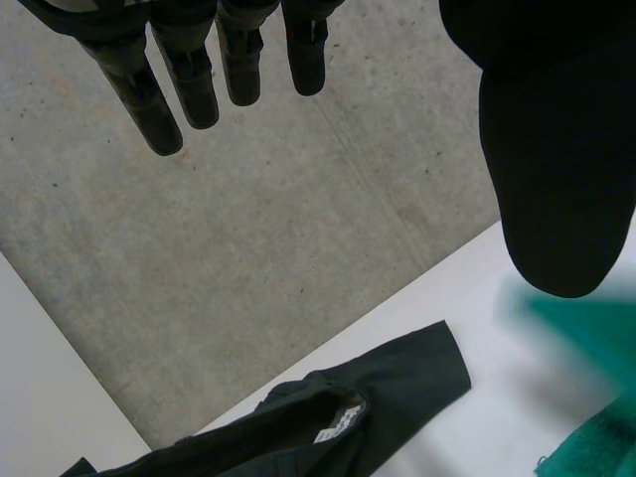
Question: Estimate the distance from the camera to the surface at 390,214.
Answer: Roughly 70.3 cm

Question: What distance is there between the surface at 140,223 and the surface at 390,214?
Answer: Roughly 42.7 cm

Question: From this vantage point, how far off is the surface at 196,194?
Answer: Roughly 65.2 cm

Question: Guess how far the surface at 281,196 is from the lens.
Answer: Roughly 67.4 cm

Question: Measure how far the surface at 196,194 and the surface at 93,187 are from each other.
Answer: Roughly 16.2 cm

Question: If I drew a straight line from the surface at 281,196 to the surface at 299,206, how long would it be?
Answer: Roughly 3.5 cm

